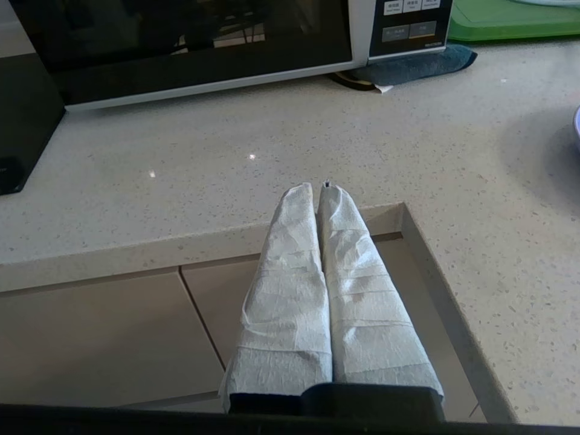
Pixel x=104, y=313 — depth?
37.3 cm.

What's the as-the-crow-flies distance from pixel x=104, y=313 to pixel x=310, y=63?
36.6 cm.

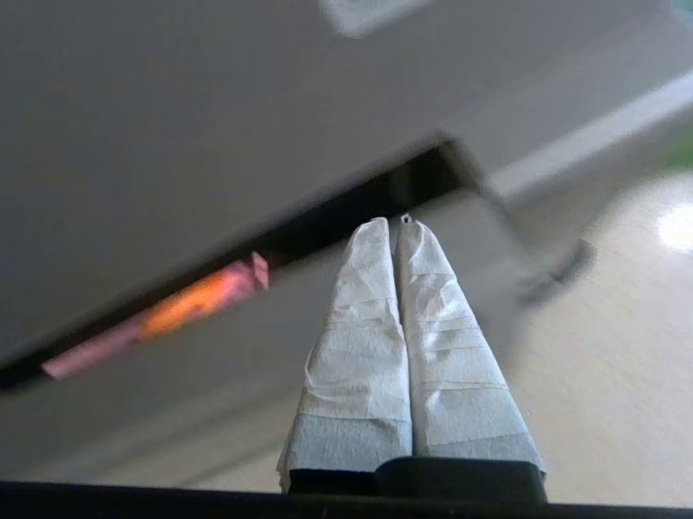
Pixel x=531, y=82 — depth?
15.7 cm.

What's the as-the-crow-flies distance from pixel x=133, y=346 to pixel x=245, y=263?
4.8 cm.

